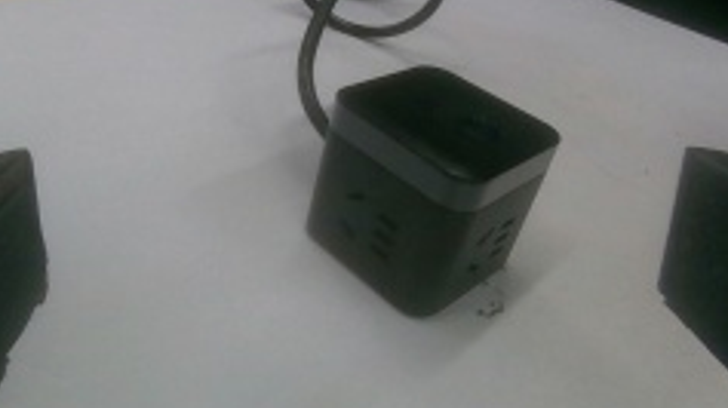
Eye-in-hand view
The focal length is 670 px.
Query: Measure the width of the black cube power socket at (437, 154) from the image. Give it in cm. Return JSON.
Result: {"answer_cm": 7.1}
